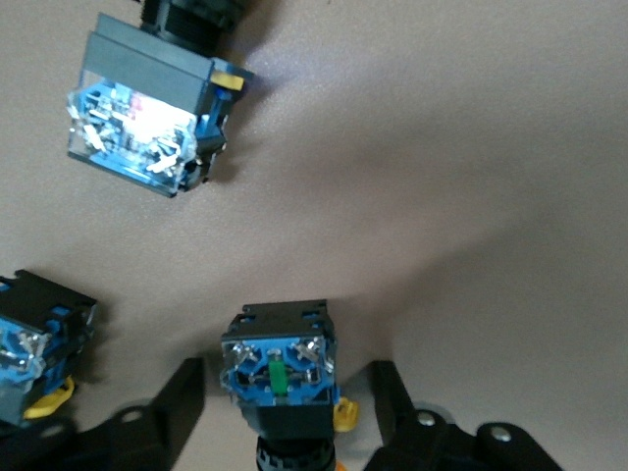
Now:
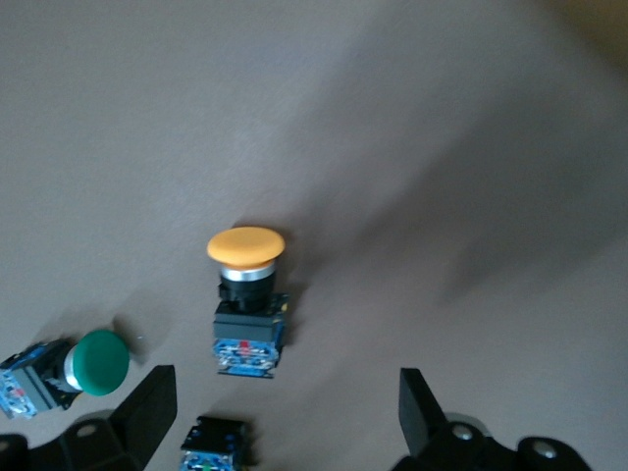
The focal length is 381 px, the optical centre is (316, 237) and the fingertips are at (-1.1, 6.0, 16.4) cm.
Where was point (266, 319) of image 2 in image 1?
[201, 62]
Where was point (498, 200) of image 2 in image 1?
out of view
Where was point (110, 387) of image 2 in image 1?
out of view
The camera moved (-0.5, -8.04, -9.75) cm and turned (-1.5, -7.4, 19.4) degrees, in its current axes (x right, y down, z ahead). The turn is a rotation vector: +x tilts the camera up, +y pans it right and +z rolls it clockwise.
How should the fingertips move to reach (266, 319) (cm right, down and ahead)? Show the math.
In image 1: (201, 62)
Lens distortion: small
With the camera's turn undone = (201, 62) rotated by (1.5, 7.4, -19.4) degrees = (200, 96)
Parallax in y = 96 - 319 = -223 px
Pixels from centre = 96 - 237 = -141 px
Depth = (focal length × move down - pixels from centre × move ahead) / parallax = (381 × (-8.04) - (-141) × (-9.75)) / (-223) = (-3063.24 - 1374.75) / (-223) = -4437.99 / (-223) = 19.9 cm
Right of the camera = (x - centre x) × depth / focal length = (266 - 316) × 19.9 / 381 = -2.6 cm
Down from the camera = (y - centre y) × depth / focal length = (319 - 237) × 19.9 / 381 = 4.3 cm
From the fingertips = (right, down, depth) - fingertips = (-2.6, 4.3, 19.9) - (-1.1, 6.0, 16.4) = (-1.5, -1.7, 3.5) cm
Between the fingers? no
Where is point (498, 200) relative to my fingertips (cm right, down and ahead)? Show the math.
In image 1: out of view, so can't triangulate
Depth ≈ 19.7 cm
Right of the camera = (x - centre x) × depth / focal length = (498 - 316) × 19.7 / 381 = 9.4 cm
Down from the camera = (y - centre y) × depth / focal length = (200 - 237) × 19.7 / 381 = -1.9 cm
From the fingertips = (right, down, depth) - fingertips = (9.4, -1.9, 19.7) - (-1.1, 6.0, 16.4) = (10.5, -7.9, 3.3) cm
Between the fingers? no
